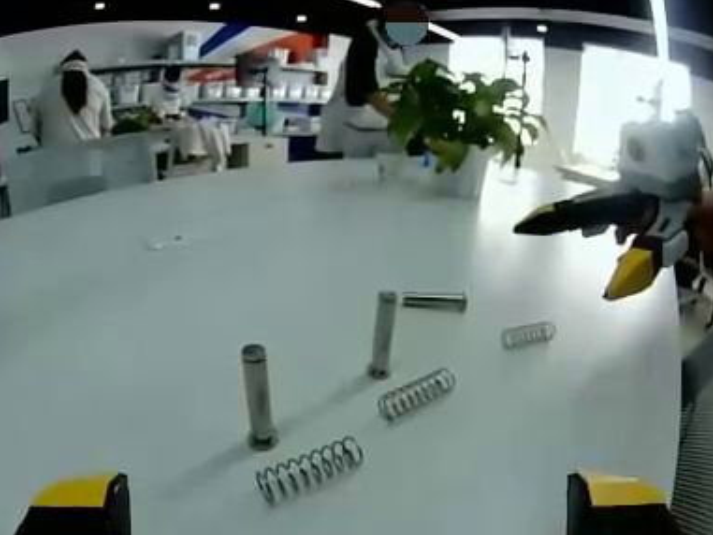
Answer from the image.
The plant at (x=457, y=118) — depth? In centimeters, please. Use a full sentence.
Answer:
The camera sees the plant at (x=457, y=118) at a depth of 79.5 cm.
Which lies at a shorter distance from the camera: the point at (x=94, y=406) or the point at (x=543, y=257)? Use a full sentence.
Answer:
Checking the point at (x=94, y=406) against the point at (x=543, y=257), the one with less depth is the point at (x=94, y=406).
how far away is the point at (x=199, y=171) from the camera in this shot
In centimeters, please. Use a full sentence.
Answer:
Relative to the camera, the point at (x=199, y=171) sits at a depth of 238.8 cm.
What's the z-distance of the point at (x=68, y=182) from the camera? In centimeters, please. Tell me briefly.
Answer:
The depth of the point at (x=68, y=182) is 85.0 cm.
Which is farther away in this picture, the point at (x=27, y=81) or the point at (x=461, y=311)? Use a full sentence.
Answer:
Of the two, the point at (x=27, y=81) and the point at (x=461, y=311), the farther is the point at (x=27, y=81).
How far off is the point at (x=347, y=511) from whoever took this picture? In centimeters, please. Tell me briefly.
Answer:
The scene depth at the point at (x=347, y=511) is 15.5 cm.
